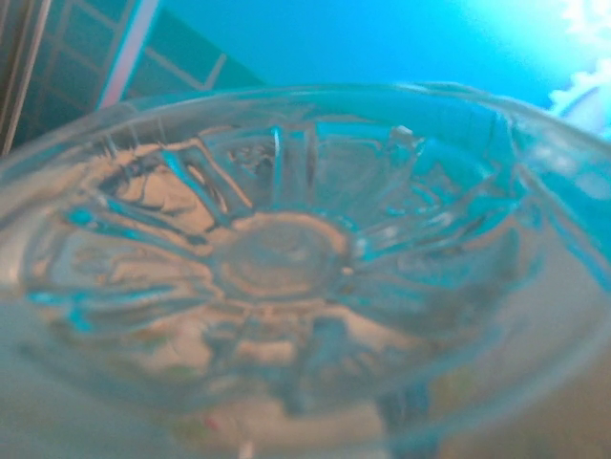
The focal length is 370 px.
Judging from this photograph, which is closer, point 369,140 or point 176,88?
point 369,140

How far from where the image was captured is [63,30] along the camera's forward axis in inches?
10.64

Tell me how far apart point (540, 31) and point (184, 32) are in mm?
243

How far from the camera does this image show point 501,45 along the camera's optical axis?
24.8 centimetres

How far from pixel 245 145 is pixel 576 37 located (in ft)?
0.762

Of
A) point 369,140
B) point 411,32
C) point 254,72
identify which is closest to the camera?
point 369,140

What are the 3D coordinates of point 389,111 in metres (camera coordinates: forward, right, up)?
(0.173, 0.039, 0.055)

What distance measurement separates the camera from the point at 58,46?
27.5 cm

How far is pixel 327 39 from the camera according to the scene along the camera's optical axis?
0.257m

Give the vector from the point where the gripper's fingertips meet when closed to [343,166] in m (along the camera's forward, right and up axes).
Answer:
(0.086, 0.017, 0.064)

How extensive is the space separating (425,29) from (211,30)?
0.148m

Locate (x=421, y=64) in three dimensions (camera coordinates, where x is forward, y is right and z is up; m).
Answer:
(0.258, 0.081, 0.115)

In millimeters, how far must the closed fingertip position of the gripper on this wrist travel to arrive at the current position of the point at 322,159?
110

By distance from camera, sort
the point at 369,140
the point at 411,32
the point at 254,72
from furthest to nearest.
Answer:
the point at 254,72
the point at 411,32
the point at 369,140

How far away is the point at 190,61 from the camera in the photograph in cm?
27.2

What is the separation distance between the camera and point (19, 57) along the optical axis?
0.275 meters

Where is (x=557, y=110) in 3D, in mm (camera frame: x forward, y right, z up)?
(261, 179, 84)

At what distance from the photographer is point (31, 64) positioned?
0.924ft

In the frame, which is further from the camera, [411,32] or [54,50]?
[54,50]

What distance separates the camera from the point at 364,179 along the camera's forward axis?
0.178 meters

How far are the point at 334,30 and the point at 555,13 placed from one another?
142 millimetres

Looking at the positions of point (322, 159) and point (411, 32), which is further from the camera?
point (411, 32)

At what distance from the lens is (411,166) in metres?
0.176

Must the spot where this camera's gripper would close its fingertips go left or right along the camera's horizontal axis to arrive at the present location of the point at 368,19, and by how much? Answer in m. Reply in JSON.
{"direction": "right", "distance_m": 0.042}

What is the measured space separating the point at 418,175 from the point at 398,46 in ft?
0.419
